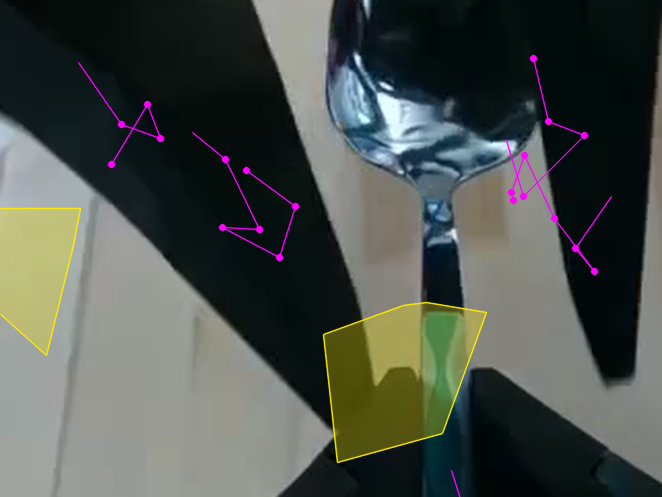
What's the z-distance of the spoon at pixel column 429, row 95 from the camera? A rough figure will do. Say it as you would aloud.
ten centimetres
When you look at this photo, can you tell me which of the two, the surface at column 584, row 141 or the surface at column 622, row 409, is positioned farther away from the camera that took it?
the surface at column 622, row 409
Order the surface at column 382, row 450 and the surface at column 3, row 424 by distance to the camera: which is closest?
the surface at column 382, row 450
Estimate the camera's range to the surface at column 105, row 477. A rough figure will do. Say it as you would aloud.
eighteen centimetres
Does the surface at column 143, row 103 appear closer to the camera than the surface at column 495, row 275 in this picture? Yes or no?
yes
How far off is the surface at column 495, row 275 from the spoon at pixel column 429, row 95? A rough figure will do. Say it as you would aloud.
seven centimetres
